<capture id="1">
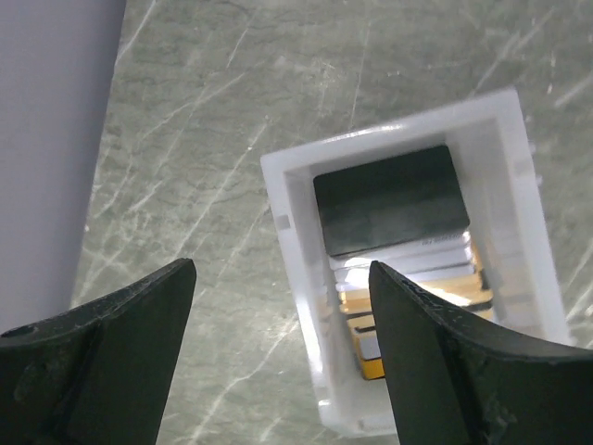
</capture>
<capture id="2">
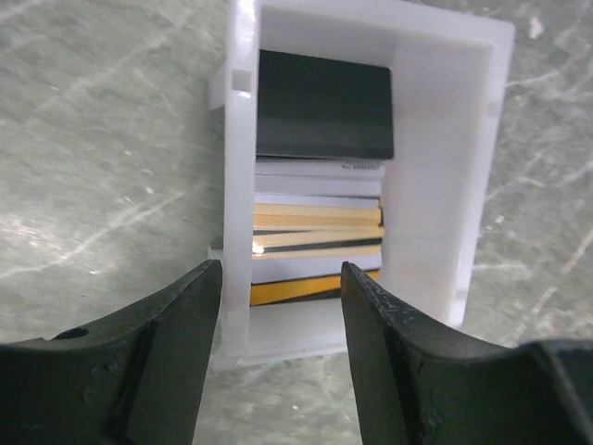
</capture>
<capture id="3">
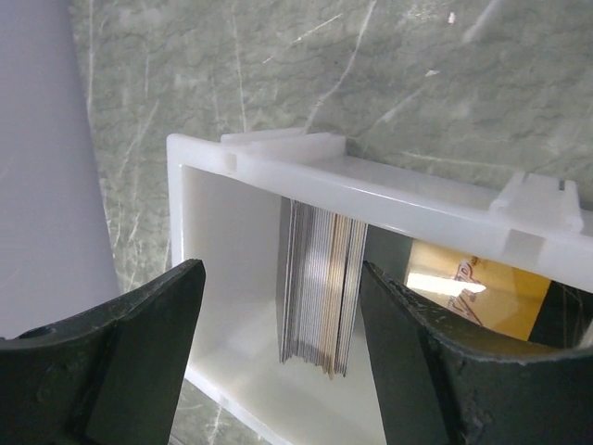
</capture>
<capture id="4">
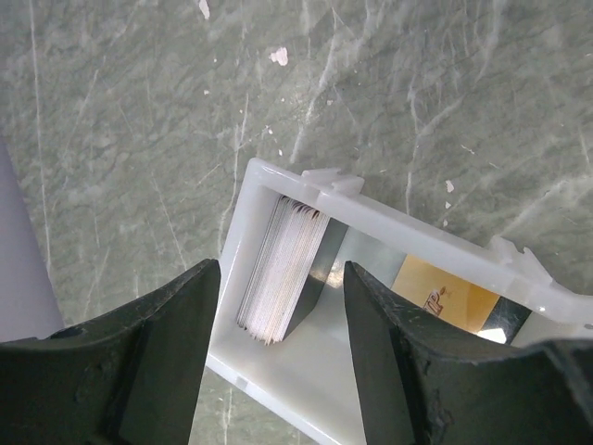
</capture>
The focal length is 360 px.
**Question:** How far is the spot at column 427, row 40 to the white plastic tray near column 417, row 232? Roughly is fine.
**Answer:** 0.12 m

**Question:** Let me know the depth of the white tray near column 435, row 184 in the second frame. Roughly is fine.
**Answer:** 0.18 m

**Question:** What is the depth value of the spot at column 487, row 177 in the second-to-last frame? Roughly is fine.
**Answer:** 0.15 m

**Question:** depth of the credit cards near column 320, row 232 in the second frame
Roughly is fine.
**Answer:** 0.21 m

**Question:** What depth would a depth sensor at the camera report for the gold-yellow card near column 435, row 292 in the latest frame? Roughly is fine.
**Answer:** 0.21 m

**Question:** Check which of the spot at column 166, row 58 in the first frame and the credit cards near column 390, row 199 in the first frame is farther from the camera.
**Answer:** The spot at column 166, row 58 in the first frame

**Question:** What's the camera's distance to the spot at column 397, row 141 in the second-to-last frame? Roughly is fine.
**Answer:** 0.17 m

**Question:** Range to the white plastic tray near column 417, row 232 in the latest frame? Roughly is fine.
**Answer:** 0.14 m

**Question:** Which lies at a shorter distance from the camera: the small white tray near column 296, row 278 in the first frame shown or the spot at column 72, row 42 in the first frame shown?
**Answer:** The small white tray near column 296, row 278 in the first frame shown

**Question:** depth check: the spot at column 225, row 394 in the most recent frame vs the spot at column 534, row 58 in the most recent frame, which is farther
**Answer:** The spot at column 225, row 394 in the most recent frame

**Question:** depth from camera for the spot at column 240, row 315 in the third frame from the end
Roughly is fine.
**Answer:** 0.15 m

